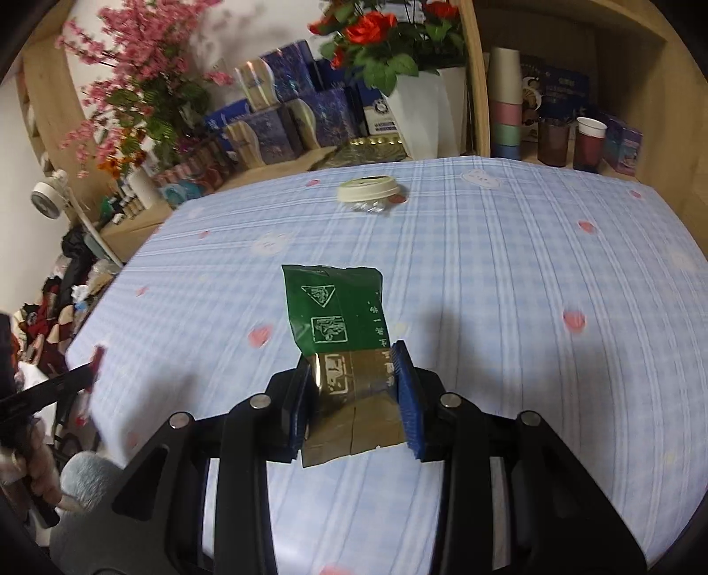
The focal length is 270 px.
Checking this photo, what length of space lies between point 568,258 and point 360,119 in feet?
2.072

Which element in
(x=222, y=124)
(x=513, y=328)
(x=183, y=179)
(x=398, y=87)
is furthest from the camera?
(x=222, y=124)

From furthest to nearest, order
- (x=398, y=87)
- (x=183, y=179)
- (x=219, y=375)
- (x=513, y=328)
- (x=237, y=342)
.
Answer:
(x=183, y=179), (x=398, y=87), (x=237, y=342), (x=219, y=375), (x=513, y=328)

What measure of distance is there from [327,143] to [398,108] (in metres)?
0.332

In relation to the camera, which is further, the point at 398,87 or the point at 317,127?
the point at 317,127

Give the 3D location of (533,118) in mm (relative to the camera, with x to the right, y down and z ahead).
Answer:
(418, -385, 446)

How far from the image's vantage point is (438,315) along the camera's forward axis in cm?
22.4

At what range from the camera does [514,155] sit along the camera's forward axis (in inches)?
16.13

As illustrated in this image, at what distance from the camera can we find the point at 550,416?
5.46 inches

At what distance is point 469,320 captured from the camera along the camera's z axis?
0.213m

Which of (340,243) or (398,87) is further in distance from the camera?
(398,87)

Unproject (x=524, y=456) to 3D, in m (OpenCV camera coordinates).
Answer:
(0.043, 0.043, 0.048)

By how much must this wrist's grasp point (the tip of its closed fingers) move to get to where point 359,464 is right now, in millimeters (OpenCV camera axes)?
(2, 86, 26)

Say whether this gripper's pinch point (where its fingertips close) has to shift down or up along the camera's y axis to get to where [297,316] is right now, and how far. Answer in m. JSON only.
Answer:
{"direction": "up", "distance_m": 0.023}

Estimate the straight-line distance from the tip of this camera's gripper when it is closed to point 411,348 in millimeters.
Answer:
93

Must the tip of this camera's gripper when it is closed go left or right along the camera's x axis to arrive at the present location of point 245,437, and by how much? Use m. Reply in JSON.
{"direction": "left", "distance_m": 0.030}

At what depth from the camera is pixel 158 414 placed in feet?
0.686

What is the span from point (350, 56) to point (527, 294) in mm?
447

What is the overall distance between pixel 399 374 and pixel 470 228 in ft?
0.804

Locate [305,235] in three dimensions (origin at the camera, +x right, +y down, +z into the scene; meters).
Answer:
(-0.065, -0.064, 0.355)

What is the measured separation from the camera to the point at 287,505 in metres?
0.140

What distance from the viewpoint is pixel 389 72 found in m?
0.298

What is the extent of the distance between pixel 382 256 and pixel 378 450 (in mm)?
194

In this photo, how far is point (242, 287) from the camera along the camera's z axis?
313 mm

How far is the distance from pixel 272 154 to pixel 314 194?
15.17 inches

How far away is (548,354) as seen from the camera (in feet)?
0.559

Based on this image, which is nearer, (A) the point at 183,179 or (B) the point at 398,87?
(B) the point at 398,87
